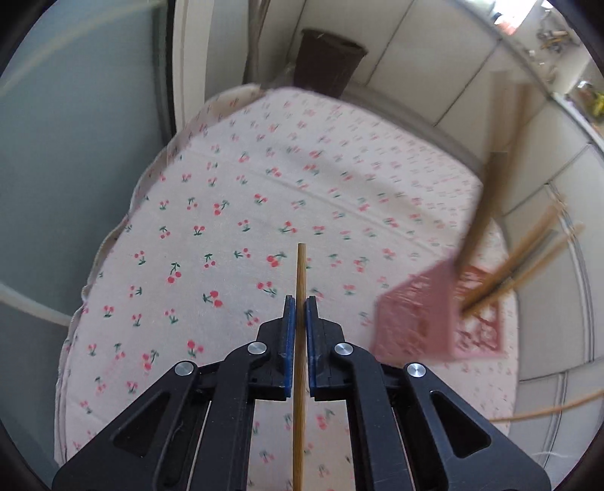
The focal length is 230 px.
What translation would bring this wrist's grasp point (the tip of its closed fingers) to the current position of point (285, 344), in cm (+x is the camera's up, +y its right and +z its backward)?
(-0.3, -0.6, 4.7)

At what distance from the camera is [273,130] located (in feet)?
0.961

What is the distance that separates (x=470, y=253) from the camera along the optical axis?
11.6 cm

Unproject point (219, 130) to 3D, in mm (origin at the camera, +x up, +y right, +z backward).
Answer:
(153, -110, -268)

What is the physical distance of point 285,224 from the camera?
0.756ft

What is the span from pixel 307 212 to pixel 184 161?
15.5 centimetres

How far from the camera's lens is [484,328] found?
0.142 metres

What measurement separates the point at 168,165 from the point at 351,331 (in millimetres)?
264

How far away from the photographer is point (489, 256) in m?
0.315

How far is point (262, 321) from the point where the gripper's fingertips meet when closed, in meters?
0.069

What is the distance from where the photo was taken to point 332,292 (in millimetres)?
213

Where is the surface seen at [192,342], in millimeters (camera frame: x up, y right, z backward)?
(-76, -88, -160)

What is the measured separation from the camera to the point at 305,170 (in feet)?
0.887

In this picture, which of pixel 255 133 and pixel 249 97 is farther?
pixel 249 97

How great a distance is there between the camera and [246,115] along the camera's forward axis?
11.65 inches

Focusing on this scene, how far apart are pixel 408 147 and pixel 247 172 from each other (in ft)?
0.964

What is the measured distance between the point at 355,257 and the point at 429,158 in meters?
0.289

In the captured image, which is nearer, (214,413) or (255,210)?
(214,413)

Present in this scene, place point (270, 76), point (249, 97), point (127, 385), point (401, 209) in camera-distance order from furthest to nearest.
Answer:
point (270, 76) → point (249, 97) → point (401, 209) → point (127, 385)

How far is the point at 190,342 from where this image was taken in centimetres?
16.0

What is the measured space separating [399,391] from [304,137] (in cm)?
30.9

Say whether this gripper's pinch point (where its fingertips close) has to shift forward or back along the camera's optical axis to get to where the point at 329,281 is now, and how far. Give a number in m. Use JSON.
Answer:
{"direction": "forward", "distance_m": 0.087}

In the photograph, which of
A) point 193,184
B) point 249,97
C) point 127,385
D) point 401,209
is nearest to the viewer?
point 127,385

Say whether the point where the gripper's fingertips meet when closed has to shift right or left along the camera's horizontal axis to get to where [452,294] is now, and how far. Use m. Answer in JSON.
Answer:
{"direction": "right", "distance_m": 0.096}

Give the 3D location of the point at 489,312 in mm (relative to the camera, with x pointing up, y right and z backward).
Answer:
(-56, 158, -144)

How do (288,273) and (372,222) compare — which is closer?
(288,273)

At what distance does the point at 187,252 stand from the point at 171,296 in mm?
43
